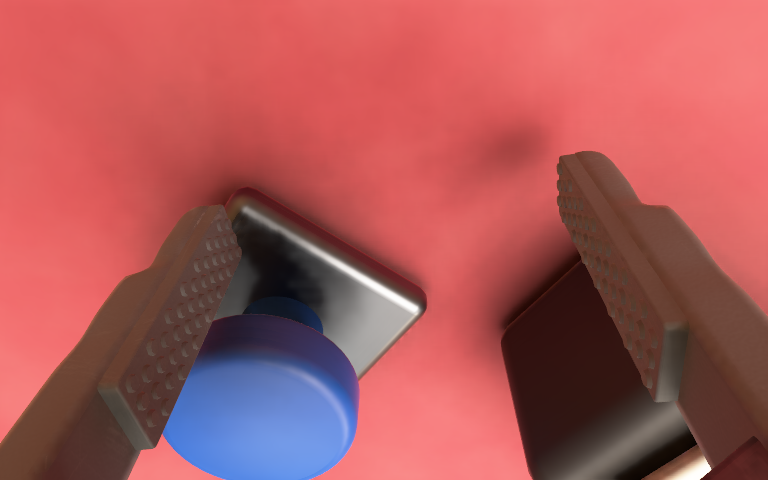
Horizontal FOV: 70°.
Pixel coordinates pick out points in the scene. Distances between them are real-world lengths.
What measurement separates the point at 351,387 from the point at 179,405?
0.042m

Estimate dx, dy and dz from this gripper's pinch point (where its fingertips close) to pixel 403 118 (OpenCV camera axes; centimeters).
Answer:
(0.4, -2.4, 1.0)

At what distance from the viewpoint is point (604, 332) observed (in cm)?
13.7

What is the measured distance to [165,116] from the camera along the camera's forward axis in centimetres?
14.6

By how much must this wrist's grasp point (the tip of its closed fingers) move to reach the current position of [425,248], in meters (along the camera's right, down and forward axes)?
(0.011, 0.011, 0.032)

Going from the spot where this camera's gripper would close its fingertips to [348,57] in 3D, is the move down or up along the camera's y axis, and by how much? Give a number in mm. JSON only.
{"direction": "up", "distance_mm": 38}

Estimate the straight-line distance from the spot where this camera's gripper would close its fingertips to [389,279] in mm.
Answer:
34

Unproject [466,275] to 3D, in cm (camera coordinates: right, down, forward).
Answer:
(2.6, 1.1, 17.1)

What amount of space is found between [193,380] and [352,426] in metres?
0.041

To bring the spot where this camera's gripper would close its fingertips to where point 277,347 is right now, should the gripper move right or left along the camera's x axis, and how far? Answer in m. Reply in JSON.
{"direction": "left", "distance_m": 0.026}

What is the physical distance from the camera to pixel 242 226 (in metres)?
0.150

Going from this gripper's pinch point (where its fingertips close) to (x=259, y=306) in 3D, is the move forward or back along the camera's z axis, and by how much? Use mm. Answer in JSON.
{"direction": "forward", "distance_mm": 26}

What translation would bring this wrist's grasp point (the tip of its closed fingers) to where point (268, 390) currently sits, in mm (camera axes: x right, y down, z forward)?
(-29, 44, -5)

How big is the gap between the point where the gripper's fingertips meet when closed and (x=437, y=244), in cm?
3.6

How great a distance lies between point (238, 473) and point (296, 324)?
47 millimetres

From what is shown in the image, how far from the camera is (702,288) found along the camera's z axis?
79mm

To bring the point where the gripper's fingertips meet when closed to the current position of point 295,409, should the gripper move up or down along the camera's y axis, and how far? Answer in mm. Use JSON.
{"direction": "down", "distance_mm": 49}

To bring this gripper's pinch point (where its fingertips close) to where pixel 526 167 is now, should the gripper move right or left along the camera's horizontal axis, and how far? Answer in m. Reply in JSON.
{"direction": "right", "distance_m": 0.038}

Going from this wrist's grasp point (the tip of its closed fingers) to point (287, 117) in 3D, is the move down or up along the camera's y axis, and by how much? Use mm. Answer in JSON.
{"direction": "up", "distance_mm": 25}

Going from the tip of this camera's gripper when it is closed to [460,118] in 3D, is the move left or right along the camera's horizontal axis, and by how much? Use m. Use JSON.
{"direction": "right", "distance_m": 0.019}
